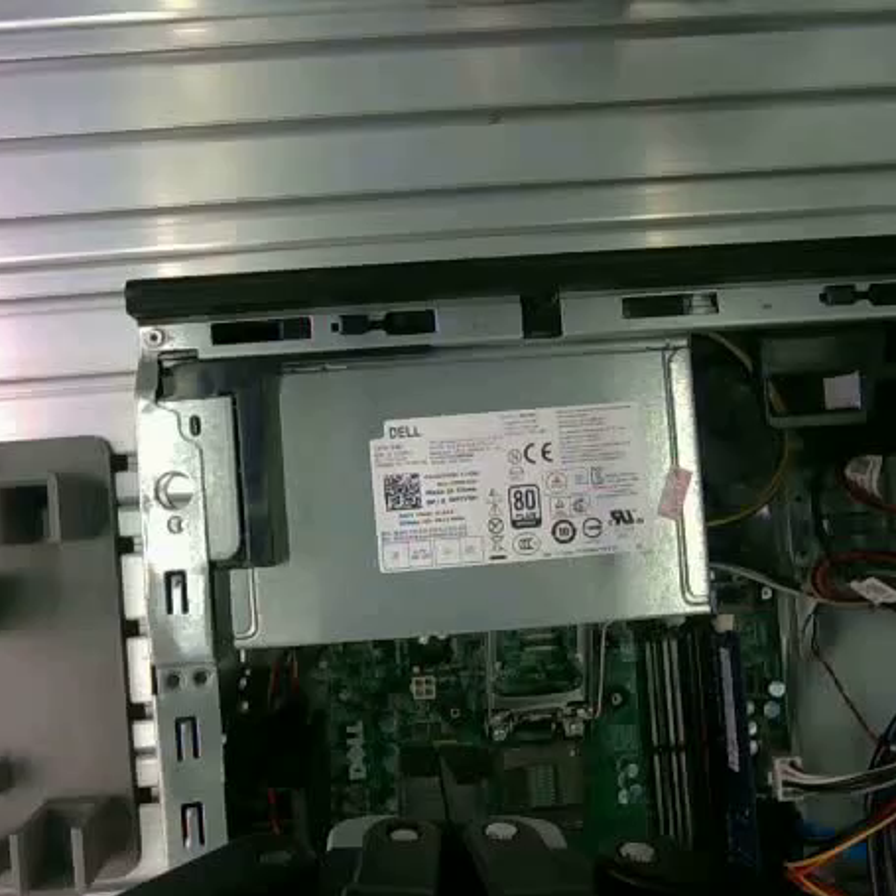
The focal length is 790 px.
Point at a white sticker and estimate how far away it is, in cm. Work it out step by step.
Pixel: (505, 487)
Edges: (375, 497), (642, 476)
Size in pixels = √((642 - 375)² + (497 - 476)²) = 268 px
Actual size ≈ 7.6 cm
Distance from the camera = focal length × actual size / size in pixels = 790 × 7.6 / 268 = 22.4 cm
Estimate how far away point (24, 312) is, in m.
0.380
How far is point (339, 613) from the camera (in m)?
0.218
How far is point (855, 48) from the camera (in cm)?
40.0
